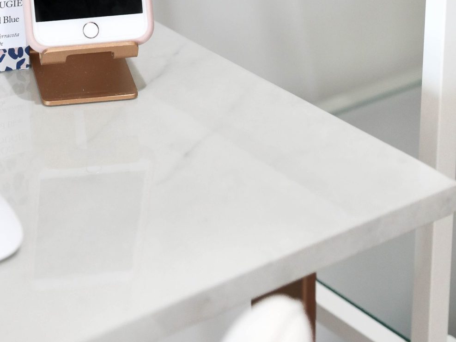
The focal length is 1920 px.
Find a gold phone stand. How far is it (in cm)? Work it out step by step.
Pixel: (85, 73)
Edges: (34, 75), (130, 70)
Size in the image = √((130 - 34)² + (75 - 70)²) = 96 px
Real size ≈ 6.2 cm
Distance = focal length · real size / size in the image = 1920 · 6.2 / 96 = 124.0 cm
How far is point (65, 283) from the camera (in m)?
1.06
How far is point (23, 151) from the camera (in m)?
1.18
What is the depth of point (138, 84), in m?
1.25
